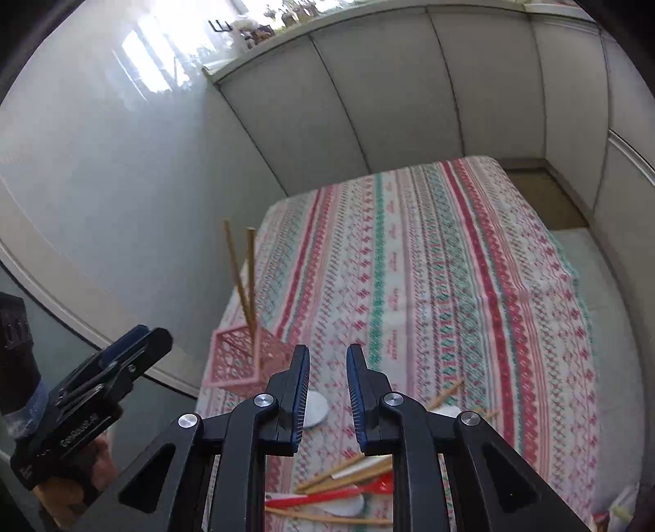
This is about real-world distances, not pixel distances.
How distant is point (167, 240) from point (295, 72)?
About 27.5 in.
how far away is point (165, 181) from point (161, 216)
About 4.0 in.
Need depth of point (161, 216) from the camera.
About 20.1 in.
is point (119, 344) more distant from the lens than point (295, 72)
No.
